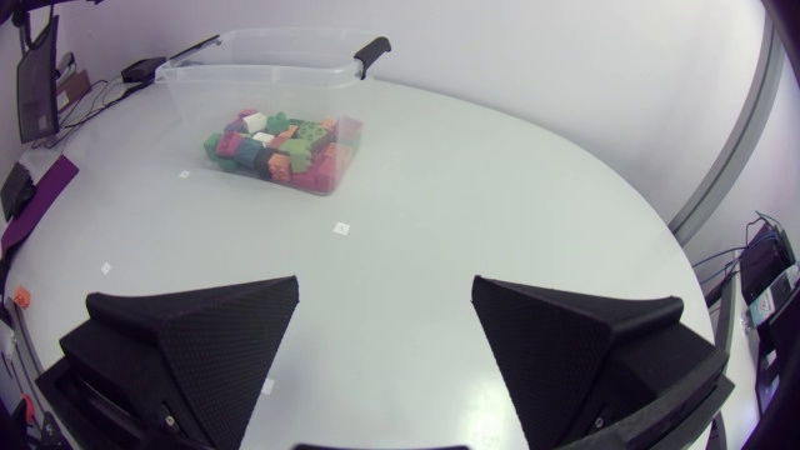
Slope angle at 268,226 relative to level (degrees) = 0
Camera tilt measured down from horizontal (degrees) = 50
